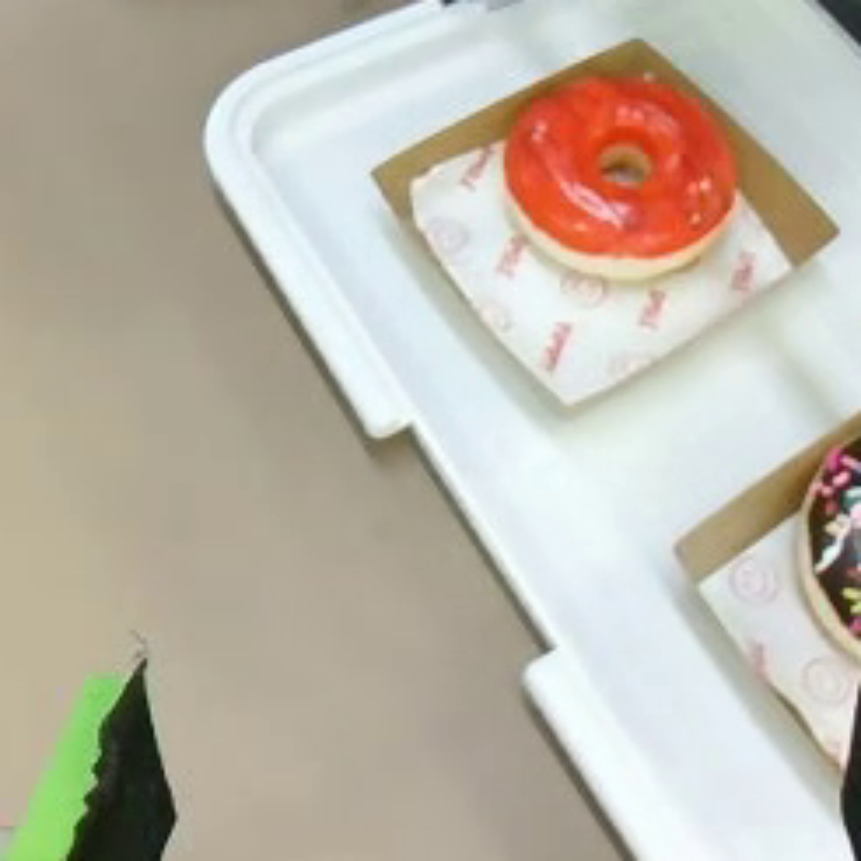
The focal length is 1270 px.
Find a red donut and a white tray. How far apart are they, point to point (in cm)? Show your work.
Red donut: at (621, 162), depth ≈ 49.9 cm
White tray: at (582, 498), depth ≈ 45.7 cm
Difference in the image plane ≈ 13.0 cm
Depth difference = 49.9 - 45.7 = 4.2 cm
Total distance = sqrt(difference in the image plane^2 + depth difference^2) = sqrt(13.0^2 + 4.2^2) = 13.7 cm
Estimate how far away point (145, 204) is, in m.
0.521
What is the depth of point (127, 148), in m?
0.536
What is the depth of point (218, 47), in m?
0.569
